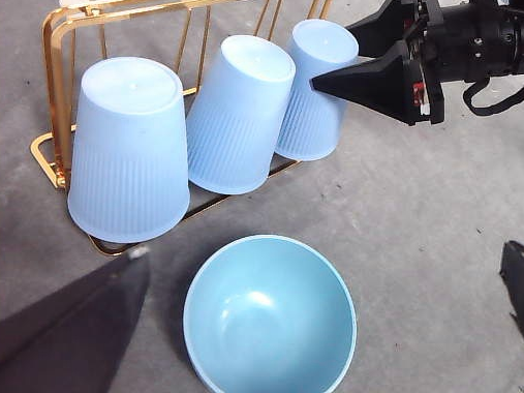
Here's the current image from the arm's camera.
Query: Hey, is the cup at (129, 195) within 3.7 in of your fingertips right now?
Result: No
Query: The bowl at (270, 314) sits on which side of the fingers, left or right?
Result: Hmm, left.
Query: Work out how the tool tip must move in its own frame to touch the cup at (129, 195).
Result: The gripper should go 0.129 m left, 0.067 m down and 0.171 m forward.
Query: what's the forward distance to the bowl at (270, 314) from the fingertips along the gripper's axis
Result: Roughly 0.193 m.
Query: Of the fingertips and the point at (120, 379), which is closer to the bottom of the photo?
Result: The point at (120, 379) is nearer the bottom of the photo than the fingertips.
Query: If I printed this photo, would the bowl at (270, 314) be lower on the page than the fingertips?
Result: Yes.
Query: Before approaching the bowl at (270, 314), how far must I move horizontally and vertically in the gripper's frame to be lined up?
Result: You'd move 0.045 m left and 0.182 m down.
